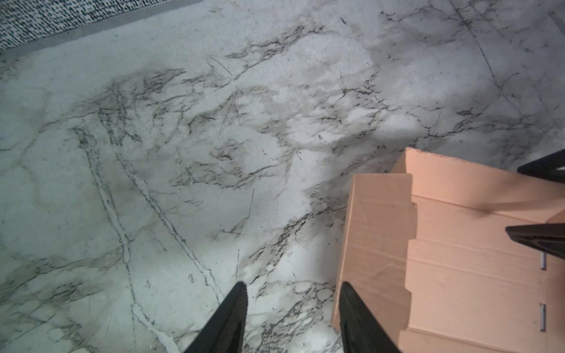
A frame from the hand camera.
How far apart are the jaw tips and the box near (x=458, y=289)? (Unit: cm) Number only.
15.4
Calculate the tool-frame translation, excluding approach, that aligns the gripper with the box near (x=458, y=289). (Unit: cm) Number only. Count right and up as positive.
(13.7, -5.8)
